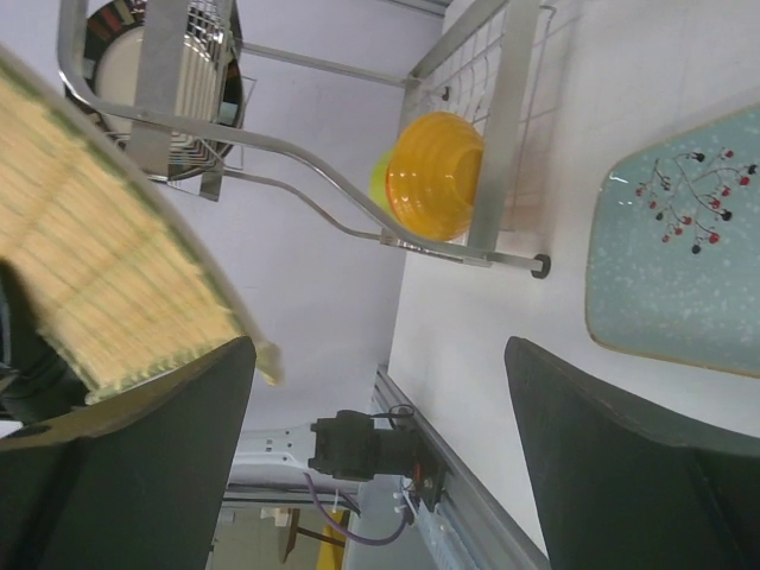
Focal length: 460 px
the yellow bowl at x=434, y=169 left or right of hand: right
left or right from the gripper to the teal dish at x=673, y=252: right
the yellow bowl at x=434, y=169 offset from fingertips along pointing direction: 27 cm
distance from camera to the teal dish: 29 cm
